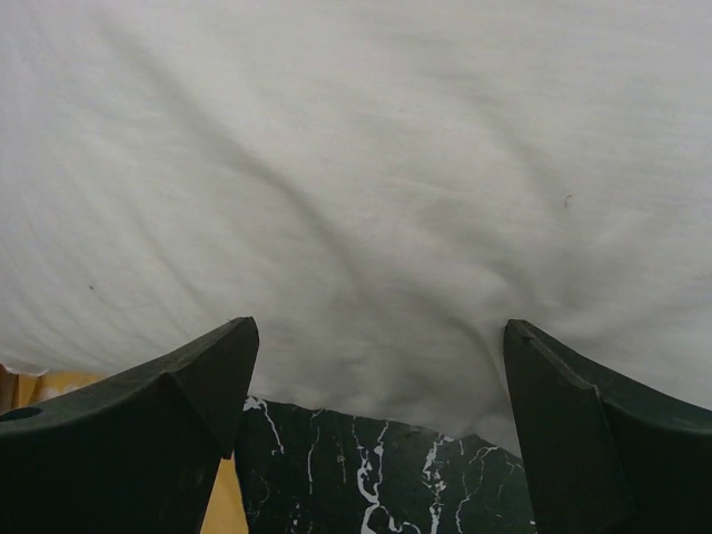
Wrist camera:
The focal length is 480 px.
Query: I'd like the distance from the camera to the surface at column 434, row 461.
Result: It's roughly 0.359 metres from the lens.
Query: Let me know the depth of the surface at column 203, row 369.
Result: 0.113 metres, roughly.
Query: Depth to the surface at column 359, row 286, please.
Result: The camera is 0.158 metres from the surface at column 359, row 286.
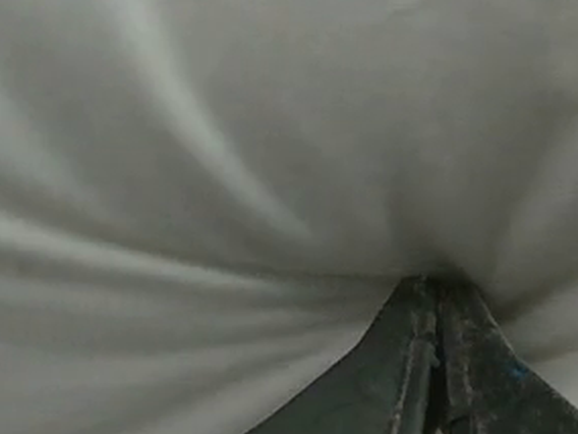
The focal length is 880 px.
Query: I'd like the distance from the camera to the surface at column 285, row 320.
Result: It's roughly 0.151 metres from the lens.
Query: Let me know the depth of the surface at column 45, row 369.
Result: 0.160 metres, roughly.
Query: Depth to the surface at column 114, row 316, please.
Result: The camera is 0.152 metres from the surface at column 114, row 316.
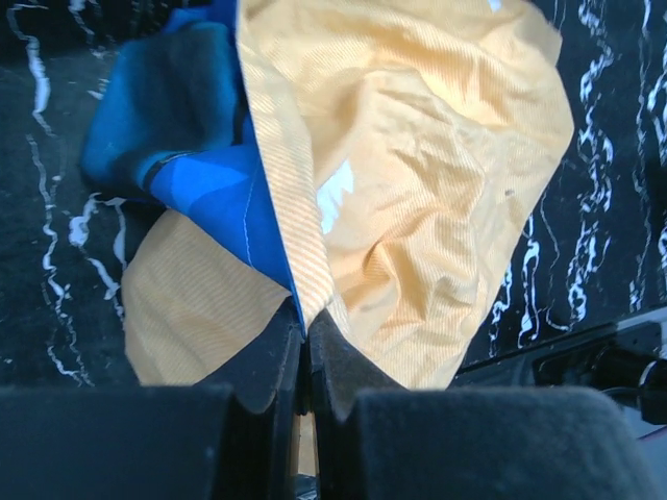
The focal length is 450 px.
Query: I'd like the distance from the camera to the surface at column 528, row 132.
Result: It's roughly 0.374 metres from the lens.
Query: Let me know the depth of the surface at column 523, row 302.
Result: 0.478 metres, roughly.
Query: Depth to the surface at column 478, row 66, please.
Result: The camera is 0.346 metres from the surface at column 478, row 66.
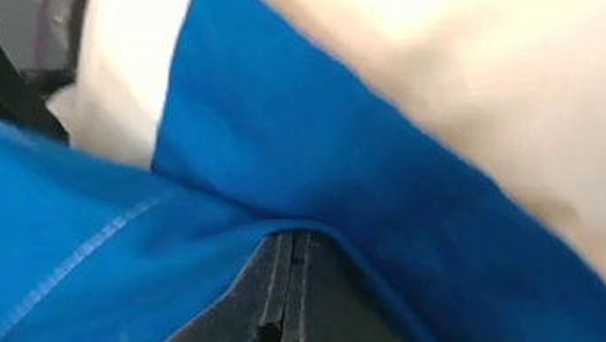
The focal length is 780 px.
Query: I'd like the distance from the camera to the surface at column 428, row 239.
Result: It's roughly 0.143 metres from the lens.
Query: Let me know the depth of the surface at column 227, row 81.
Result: 0.161 metres, roughly.
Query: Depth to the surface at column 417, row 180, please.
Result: The camera is 0.144 metres from the surface at column 417, row 180.
